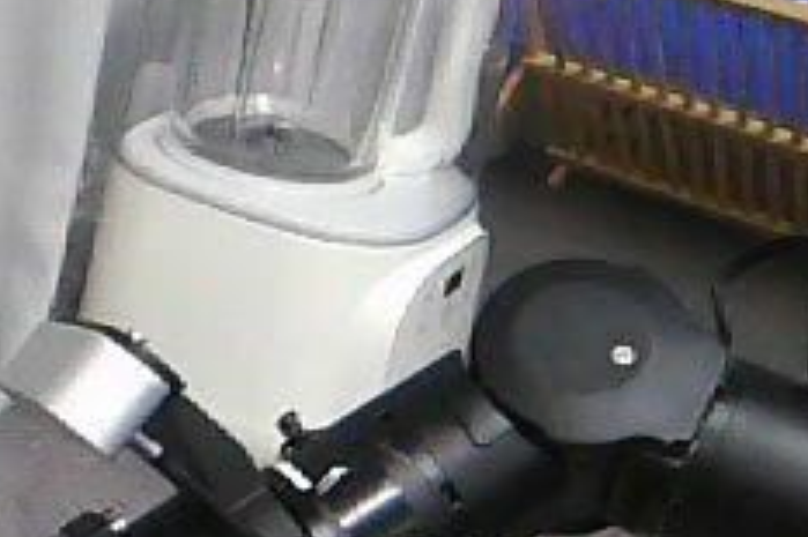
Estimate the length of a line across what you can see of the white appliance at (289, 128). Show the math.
True span ≈ 19.4 cm
Opposite edges: (133, 95), (455, 163)
Apparent span = sqrt((455 - 133)^2 + (163 - 95)^2) = 329 px
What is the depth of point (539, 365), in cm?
45.1
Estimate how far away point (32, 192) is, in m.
0.955
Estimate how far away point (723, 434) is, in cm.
44.5
